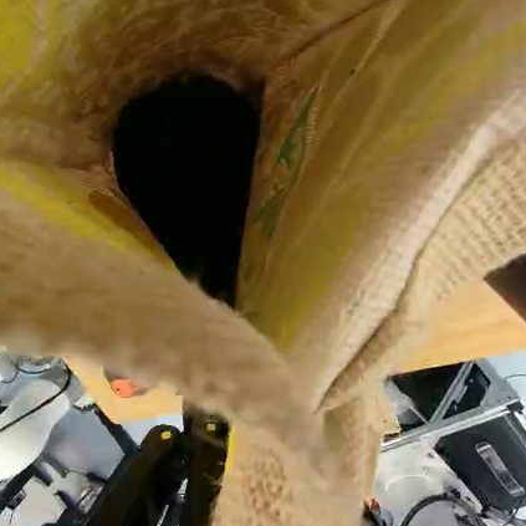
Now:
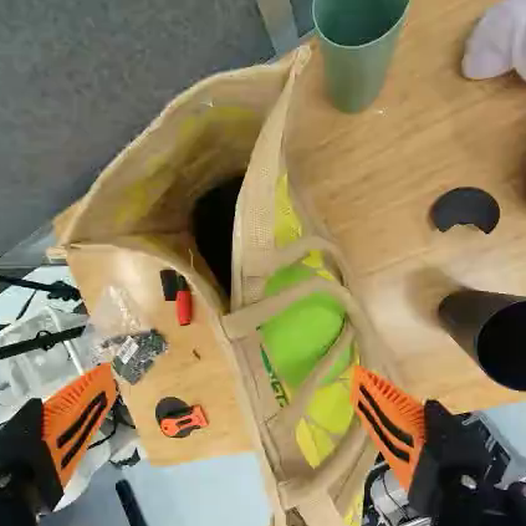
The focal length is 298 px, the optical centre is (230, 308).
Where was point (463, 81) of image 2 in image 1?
out of view
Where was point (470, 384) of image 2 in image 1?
[486, 332]
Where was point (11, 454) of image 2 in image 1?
on the gripper
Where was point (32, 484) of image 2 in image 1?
on the gripper
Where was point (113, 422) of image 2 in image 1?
[66, 372]
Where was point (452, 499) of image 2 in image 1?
on the gripper
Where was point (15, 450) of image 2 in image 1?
on the gripper
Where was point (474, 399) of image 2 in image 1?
[487, 350]
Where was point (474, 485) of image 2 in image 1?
on the gripper
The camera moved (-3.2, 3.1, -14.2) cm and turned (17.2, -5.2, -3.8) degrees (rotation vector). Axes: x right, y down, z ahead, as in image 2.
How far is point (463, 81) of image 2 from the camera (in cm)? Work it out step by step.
Same point in image 1: out of view, so can't triangulate
Estimated depth: about 37.2 cm
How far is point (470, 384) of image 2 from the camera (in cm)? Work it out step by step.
Same point in image 1: (486, 332)
Lens distortion: small
Corrected for the turn = (486, 332) rotated by (-17.2, 5.2, 3.8) degrees = (558, 456)
Shift in x = 558 - 470 = 88 px
Pixels from centre = 558 - 230 = 328 px
Depth = (focal length * move right - pixels from centre * move ahead) / shift = (298 * (-3.2) - 328 * (-14.2)) / 88 = (-953.6 - (-4657.6)) / 88 = 3704 / 88 = 42.1 cm
